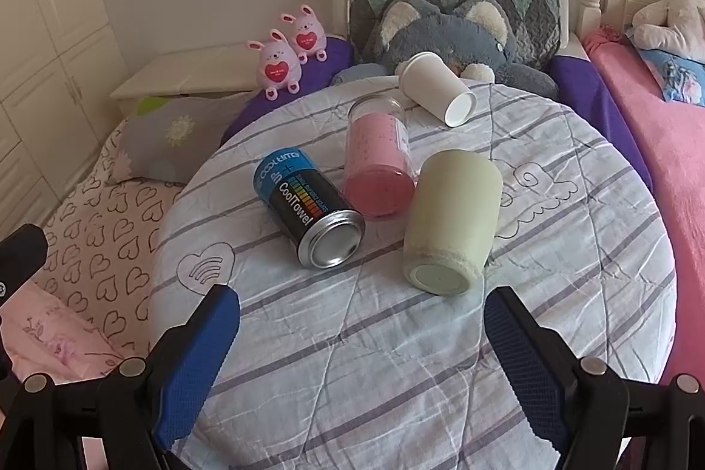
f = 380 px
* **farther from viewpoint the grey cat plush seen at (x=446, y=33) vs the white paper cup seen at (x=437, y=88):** grey cat plush
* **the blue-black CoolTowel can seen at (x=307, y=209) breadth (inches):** 2.2
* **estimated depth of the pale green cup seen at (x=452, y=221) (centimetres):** 27.0
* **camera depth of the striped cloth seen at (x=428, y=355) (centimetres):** 25.4
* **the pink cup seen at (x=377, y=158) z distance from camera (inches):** 13.0
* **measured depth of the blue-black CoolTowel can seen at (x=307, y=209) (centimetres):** 29.6
